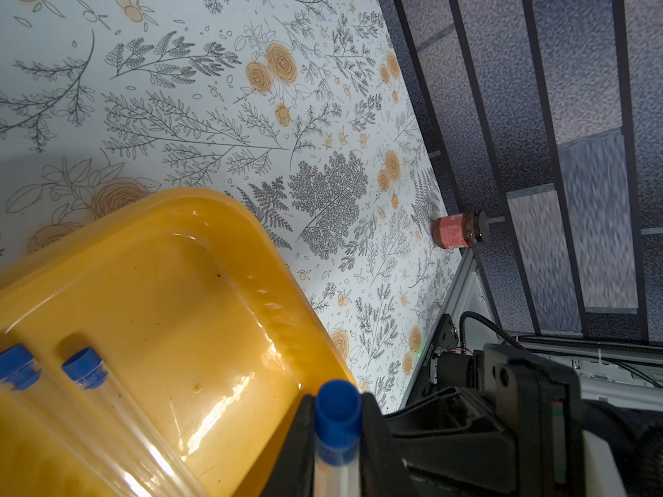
1. Which is more close to camera, the blue cap at column 85, row 370 or the yellow tray? Tell me briefly.
That's the blue cap.
